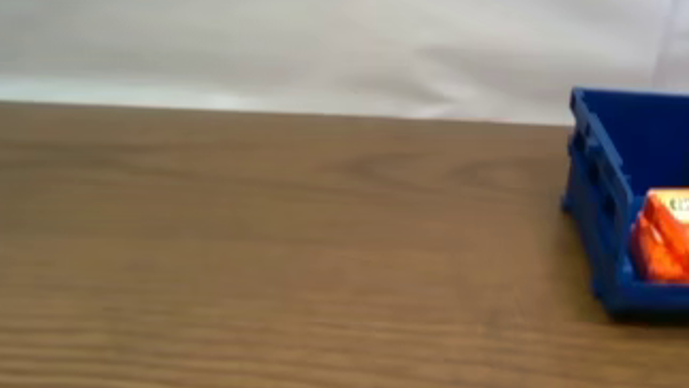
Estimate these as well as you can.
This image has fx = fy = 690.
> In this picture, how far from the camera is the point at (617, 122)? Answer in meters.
Maybe 0.450 meters.
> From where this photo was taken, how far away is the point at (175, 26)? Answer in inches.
22.9 inches or so.
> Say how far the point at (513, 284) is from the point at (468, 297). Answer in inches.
Just about 1.2 inches.
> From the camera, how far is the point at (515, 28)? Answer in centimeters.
Looks like 55.0 centimeters.
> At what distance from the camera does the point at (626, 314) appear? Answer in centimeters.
About 37.4 centimeters from the camera.
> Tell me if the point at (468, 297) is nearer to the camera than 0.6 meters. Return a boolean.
true
